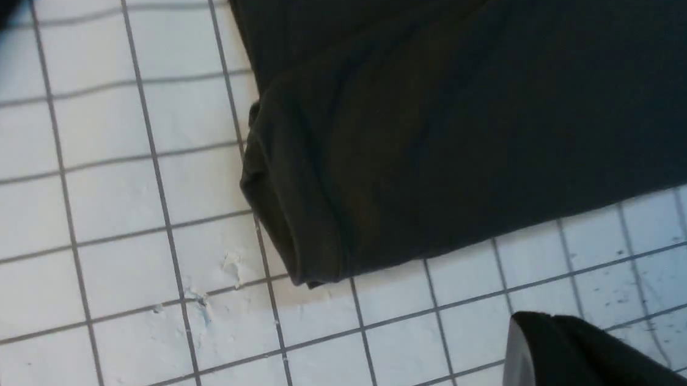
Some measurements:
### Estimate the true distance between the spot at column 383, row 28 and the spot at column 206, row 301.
roughly 7.2 inches

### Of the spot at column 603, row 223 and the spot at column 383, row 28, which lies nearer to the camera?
The closer one is the spot at column 383, row 28.

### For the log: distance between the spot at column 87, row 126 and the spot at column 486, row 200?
Straight line: 8.7 inches.

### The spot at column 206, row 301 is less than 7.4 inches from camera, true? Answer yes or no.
No

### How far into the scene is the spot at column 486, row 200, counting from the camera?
Depth: 12.0 inches.

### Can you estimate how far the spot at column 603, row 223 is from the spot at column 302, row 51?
roughly 9.0 inches

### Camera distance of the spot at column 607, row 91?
That's 13.2 inches.

